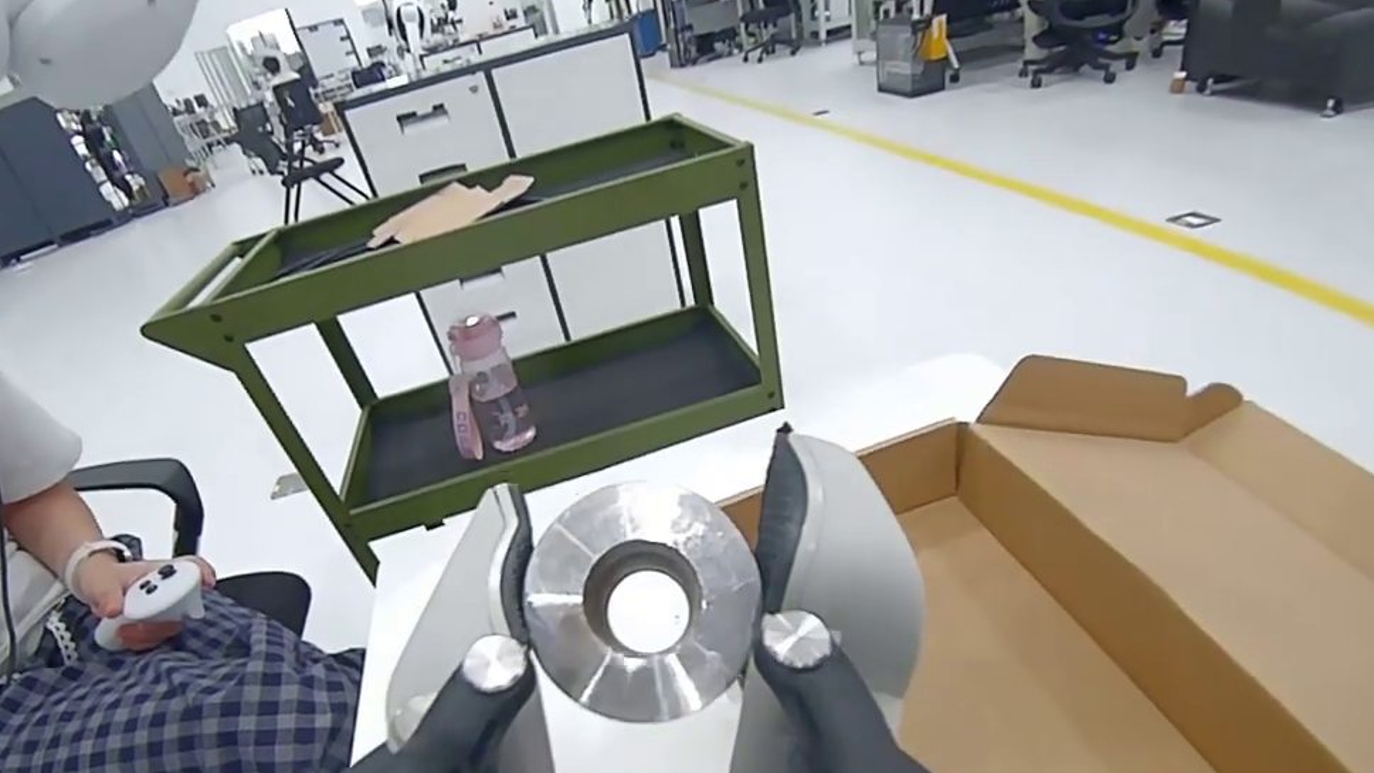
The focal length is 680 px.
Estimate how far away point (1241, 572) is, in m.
0.356
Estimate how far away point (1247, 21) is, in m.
2.802
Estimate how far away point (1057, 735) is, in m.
0.350
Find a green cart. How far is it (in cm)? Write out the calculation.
Location: (494, 244)
Endpoints: (268, 426), (762, 217)
Span in the image = √((762 - 268)² + (426 - 217)²) = 536 px
Physical span ≈ 64.9 cm
Depth = focal length × physical span / span in the image = 680 × 64.9 / 536 = 82.3 cm
